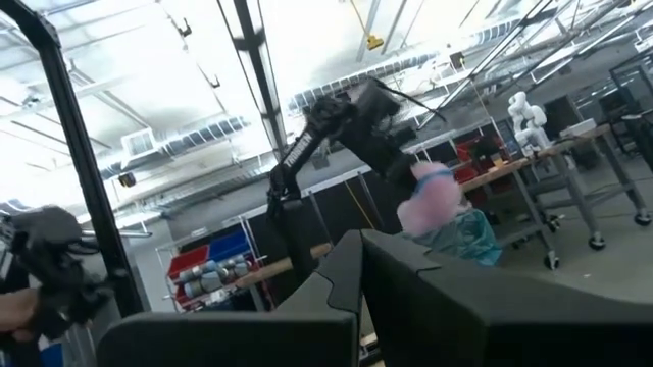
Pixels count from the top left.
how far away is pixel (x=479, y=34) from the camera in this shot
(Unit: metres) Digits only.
4.607
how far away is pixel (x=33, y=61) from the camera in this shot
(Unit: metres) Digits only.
2.682
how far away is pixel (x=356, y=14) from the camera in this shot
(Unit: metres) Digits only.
3.617
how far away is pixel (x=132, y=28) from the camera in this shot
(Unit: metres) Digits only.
2.768
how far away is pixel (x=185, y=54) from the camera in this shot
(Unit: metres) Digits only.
3.263
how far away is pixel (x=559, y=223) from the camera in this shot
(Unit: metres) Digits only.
4.147
